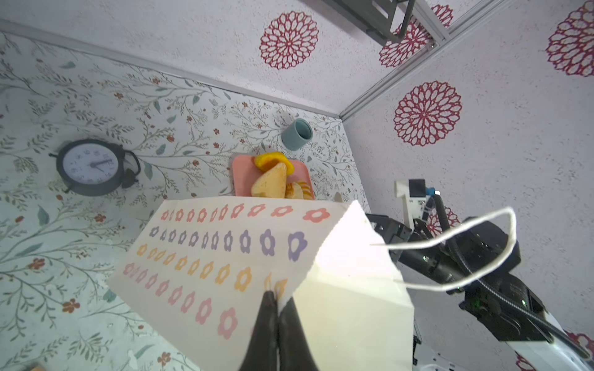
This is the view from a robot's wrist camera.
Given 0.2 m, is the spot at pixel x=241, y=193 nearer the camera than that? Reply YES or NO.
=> NO
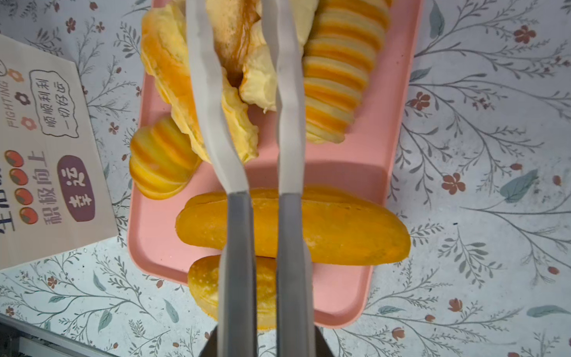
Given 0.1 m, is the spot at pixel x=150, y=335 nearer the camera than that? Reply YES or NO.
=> NO
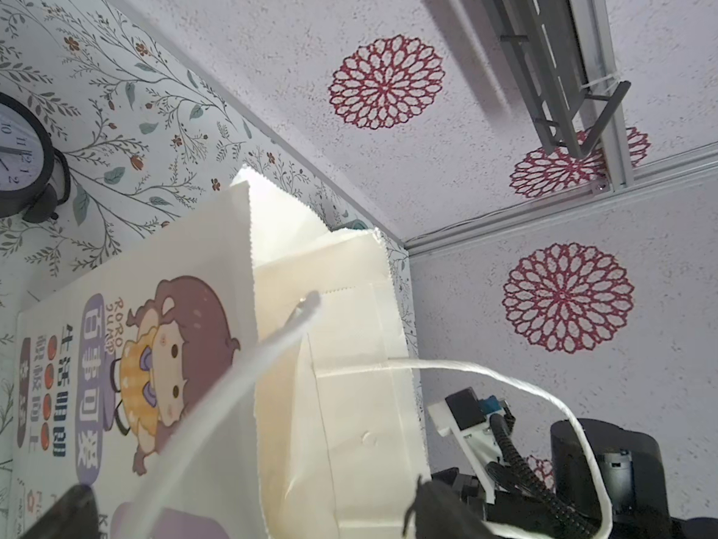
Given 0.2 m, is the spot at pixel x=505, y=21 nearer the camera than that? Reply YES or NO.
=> NO
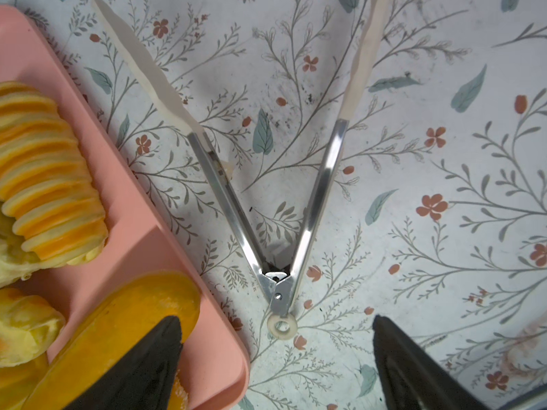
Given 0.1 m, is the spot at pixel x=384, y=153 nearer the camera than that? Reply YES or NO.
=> NO
